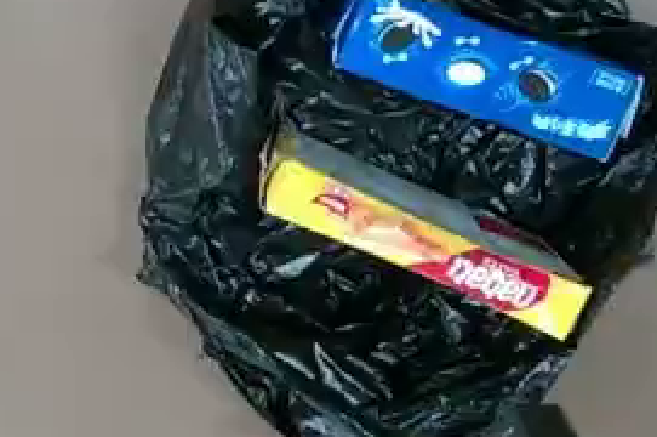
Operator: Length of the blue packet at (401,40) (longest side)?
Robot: around 182 mm
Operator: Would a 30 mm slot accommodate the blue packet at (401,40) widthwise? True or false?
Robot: false
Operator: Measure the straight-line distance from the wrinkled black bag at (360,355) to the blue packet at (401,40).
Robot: Roughly 220 mm in a straight line.
